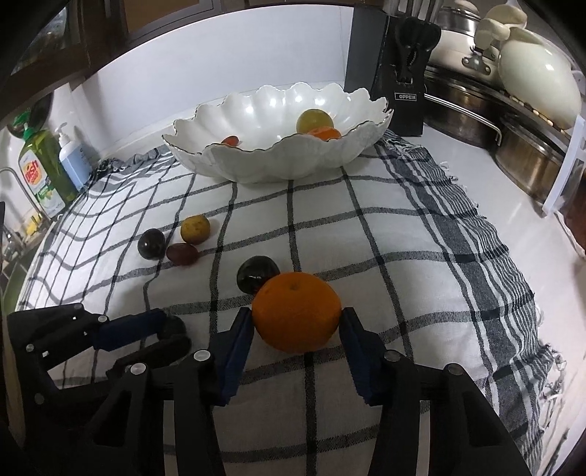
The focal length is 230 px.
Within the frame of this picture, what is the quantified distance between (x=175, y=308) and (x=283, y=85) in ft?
1.432

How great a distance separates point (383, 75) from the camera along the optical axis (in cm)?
22.8

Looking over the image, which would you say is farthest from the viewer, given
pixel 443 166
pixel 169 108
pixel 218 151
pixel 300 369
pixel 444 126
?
pixel 169 108

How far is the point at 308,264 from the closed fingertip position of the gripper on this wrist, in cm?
4.4

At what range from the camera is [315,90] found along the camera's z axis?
31.2 cm

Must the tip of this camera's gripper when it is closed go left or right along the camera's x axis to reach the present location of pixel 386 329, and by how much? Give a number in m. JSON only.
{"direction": "right", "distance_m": 0.054}

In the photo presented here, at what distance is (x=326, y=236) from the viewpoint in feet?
0.584

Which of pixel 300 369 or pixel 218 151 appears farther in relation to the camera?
pixel 218 151

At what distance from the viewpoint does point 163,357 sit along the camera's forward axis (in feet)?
0.342

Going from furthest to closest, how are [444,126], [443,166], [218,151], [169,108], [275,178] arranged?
[169,108]
[444,126]
[443,166]
[275,178]
[218,151]

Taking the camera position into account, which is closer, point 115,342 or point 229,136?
point 115,342

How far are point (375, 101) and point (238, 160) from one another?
20.9cm

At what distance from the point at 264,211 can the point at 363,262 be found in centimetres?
10.1

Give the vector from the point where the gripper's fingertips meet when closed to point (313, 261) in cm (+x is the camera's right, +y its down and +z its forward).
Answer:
(1.1, -3.0, 3.5)

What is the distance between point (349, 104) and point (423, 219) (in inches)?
8.65

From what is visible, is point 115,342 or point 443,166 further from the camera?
point 443,166

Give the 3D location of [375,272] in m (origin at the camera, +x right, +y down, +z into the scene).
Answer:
(0.056, 0.015, 0.152)

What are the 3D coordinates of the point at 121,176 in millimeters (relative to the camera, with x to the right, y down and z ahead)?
(-342, -147, 325)

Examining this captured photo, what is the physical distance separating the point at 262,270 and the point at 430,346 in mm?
118

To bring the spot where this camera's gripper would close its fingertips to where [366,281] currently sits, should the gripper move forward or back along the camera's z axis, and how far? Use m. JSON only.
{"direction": "forward", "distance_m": 0.020}

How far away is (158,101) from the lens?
316mm

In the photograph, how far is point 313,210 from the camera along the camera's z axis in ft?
0.652

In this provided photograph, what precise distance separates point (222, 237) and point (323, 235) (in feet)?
0.283

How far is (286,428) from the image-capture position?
0.095 meters

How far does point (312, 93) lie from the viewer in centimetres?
31.3

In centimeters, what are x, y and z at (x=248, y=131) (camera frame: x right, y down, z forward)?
(-7.7, -19.2, 31.9)

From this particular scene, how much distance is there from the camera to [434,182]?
213mm
